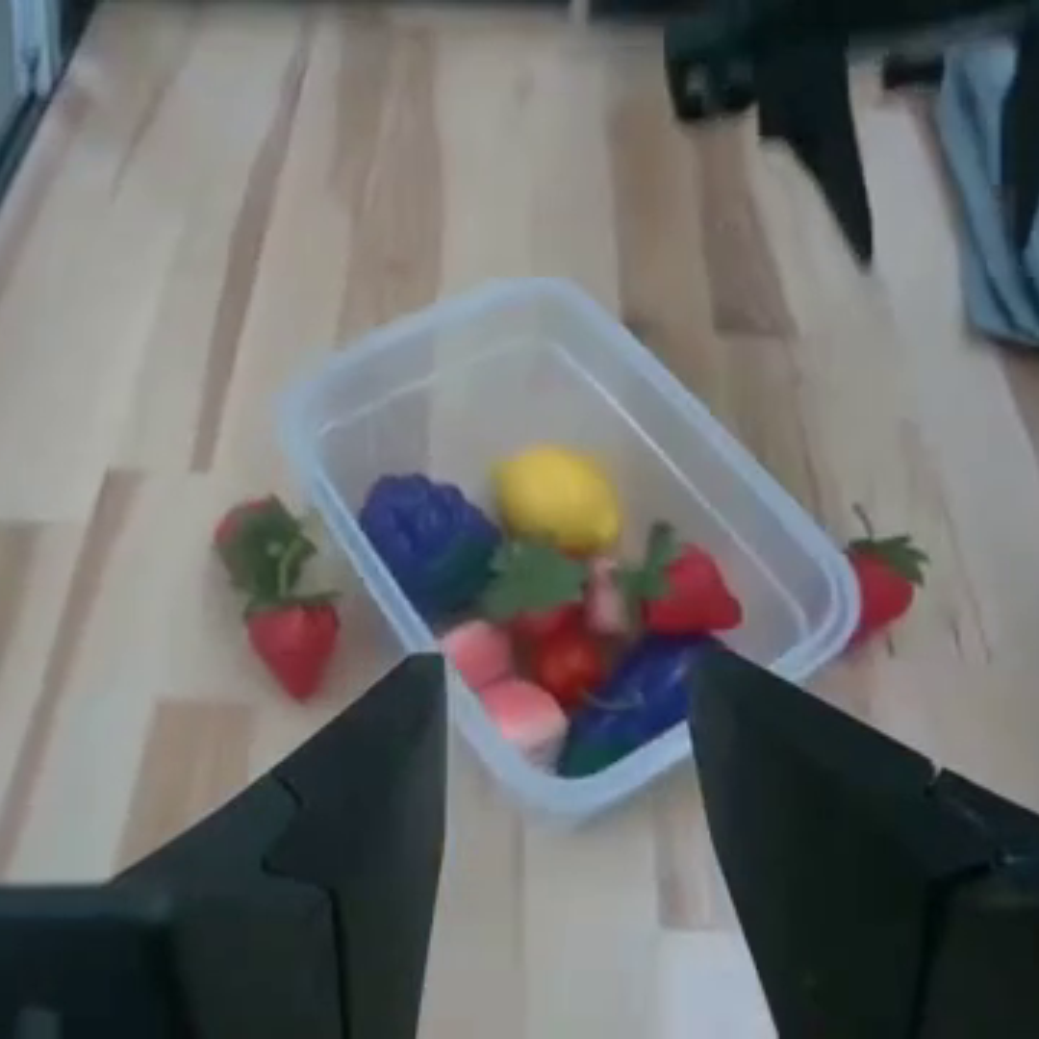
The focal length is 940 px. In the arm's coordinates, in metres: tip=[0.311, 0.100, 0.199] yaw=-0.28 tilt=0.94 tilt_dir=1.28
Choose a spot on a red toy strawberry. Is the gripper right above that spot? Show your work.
Red toy strawberry: pixel (887, 558)
Going straight down, the gripper lands at: (501, 967)
Error right in the picture ≈ 0.141 m
Error up in the picture ≈ 0.133 m
Picture right, in the arm's axes = (cos(yaw), sin(yaw)) = (cos(-0.28), sin(-0.28)) = (0.961, -0.276)
Picture up, in the arm's axes = (-sin(yaw), cos(yaw)) = (0.276, 0.961)
Move = error right * picture right + error up * picture up = 0.141 * (0.961, -0.276) + 0.133 * (0.276, 0.961) = (0.172, 0.089) m
Goal = tip + move = (0.311, 0.100) + (0.172, 0.089) = (0.483, 0.189) m
Distance to move = sqrt(0.172^2 + 0.089^2) = 0.194 m
Lined up (within 0.02 m)? 0.194 >= 0.02, so no
